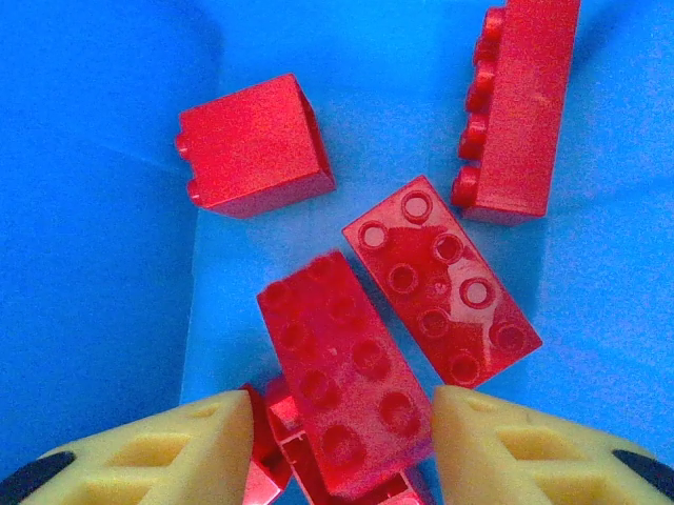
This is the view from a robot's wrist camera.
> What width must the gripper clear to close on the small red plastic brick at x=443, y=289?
approximately 1.2 inches
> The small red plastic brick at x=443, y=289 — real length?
approximately 2.5 inches
